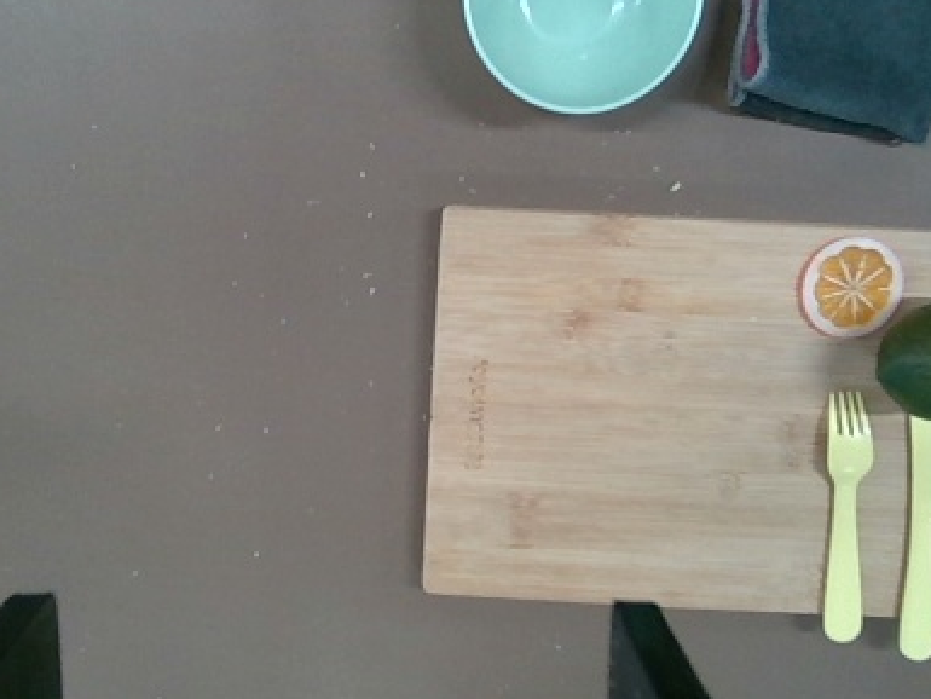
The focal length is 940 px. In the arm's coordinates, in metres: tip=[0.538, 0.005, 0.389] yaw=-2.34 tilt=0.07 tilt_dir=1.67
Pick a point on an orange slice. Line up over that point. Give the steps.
Orange slice: pixel (852, 279)
Spot straight below the gripper: (408, 273)
Offset right in the image ≈ 0.249 m
Offset up in the image ≈ -0.003 m
Image right, in the arm's axes = (cos(yaw), sin(yaw)) = (cos(-2.34), sin(-2.34)) = (-0.696, -0.718)
Image up, in the arm's axes = (-sin(yaw), cos(yaw)) = (0.718, -0.696)
Move = offset right · image right + offset up · image up = 0.249 · (-0.696, -0.718) + (-0.003) · (0.718, -0.696) = (-0.175, -0.177) m
Target = tip + move = (0.538, 0.005) + (-0.175, -0.177) = (0.363, -0.172) m
Distance to move = √((-0.175)² + (-0.177)²) = 0.249 m
Lined up before moving (within 0.02 m)? 0.249 ≥ 0.02, so no
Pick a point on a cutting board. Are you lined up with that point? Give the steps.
Cutting board: pixel (632, 376)
Spot straight below the gripper: (408, 273)
Offset right in the image ≈ 0.129 m
Offset up in the image ≈ -0.059 m
Image right, in the arm's axes = (cos(yaw), sin(yaw)) = (cos(-2.34), sin(-2.34)) = (-0.696, -0.718)
Image up, in the arm's axes = (-sin(yaw), cos(yaw)) = (0.718, -0.696)
Move = offset right · image right + offset up · image up = 0.129 · (-0.696, -0.718) + (-0.059) · (0.718, -0.696) = (-0.132, -0.052) m
Target = tip + move = (0.538, 0.005) + (-0.132, -0.052) = (0.406, -0.047) m
Distance to move = √((-0.132)² + (-0.052)²) = 0.142 m
Lined up (within 0.02 m)? 0.142 ≥ 0.02, so no
